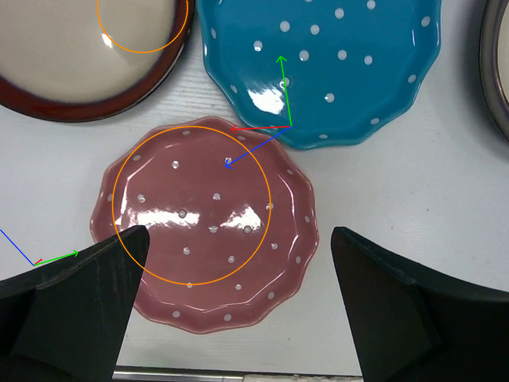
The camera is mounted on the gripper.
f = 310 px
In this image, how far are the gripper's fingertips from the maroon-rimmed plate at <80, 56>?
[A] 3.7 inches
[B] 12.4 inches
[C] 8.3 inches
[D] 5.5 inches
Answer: [C] 8.3 inches
